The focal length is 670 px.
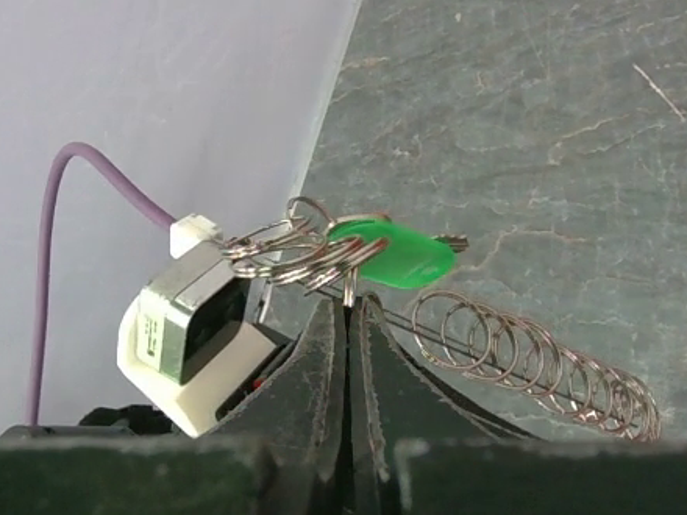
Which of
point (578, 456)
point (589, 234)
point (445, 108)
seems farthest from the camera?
point (445, 108)

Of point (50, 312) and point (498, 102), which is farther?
point (50, 312)

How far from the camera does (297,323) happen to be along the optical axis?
73.3 centimetres

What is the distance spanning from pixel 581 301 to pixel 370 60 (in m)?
0.371

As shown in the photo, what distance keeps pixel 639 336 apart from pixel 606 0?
0.949ft

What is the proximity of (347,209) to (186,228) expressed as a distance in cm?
46.4

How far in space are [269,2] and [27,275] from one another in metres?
0.397

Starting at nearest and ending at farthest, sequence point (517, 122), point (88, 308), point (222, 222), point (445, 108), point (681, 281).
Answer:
point (681, 281), point (517, 122), point (445, 108), point (88, 308), point (222, 222)

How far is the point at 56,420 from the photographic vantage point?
0.721 meters

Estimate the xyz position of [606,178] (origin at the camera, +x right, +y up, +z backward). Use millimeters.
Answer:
(214, 64, -538)

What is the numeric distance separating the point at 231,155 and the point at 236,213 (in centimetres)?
7.0

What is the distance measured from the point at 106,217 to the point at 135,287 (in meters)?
0.088

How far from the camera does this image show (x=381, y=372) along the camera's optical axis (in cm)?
10.2

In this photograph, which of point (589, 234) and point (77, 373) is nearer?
point (589, 234)

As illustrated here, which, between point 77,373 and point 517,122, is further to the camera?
point 77,373

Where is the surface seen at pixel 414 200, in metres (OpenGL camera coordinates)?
(0.071, 0.057, -0.668)

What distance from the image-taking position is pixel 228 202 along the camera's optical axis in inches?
31.50

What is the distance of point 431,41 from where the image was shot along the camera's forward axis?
69.4cm

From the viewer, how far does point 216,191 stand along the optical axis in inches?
30.85

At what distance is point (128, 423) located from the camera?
0.385 m

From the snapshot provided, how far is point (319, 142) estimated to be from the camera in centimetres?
78.0

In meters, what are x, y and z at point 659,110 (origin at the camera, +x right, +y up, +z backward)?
(0.250, 0.117, -0.520)

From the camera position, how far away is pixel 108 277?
0.721m
